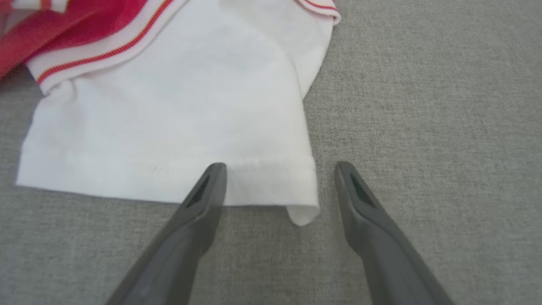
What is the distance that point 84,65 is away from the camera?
11.7 cm

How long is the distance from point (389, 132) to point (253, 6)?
0.081m

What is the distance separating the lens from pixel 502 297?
0.097m

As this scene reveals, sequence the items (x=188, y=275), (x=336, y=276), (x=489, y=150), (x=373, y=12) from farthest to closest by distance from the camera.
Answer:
1. (x=373, y=12)
2. (x=489, y=150)
3. (x=336, y=276)
4. (x=188, y=275)

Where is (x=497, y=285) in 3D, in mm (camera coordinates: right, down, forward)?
(84, 50, 98)

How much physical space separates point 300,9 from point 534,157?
0.130m

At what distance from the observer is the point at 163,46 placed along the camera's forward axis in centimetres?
11.6

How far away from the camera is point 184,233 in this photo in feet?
0.250

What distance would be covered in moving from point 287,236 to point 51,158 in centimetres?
9.2

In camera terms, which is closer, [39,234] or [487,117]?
[39,234]

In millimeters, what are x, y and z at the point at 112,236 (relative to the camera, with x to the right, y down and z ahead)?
(-55, 29, 102)

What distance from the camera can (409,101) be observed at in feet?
0.425

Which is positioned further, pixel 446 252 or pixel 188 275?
pixel 446 252

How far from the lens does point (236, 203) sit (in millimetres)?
107

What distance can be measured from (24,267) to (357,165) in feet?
0.412

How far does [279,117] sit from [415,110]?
71 mm

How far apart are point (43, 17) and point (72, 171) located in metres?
0.061

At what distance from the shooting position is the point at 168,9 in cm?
11.4

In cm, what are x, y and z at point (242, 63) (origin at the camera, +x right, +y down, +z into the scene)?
(-1.1, -3.5, 10.9)

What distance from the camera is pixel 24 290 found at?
9.5 centimetres

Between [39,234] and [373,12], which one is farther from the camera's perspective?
[373,12]

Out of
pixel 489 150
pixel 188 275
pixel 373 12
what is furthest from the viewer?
pixel 373 12

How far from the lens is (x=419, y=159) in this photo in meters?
0.117
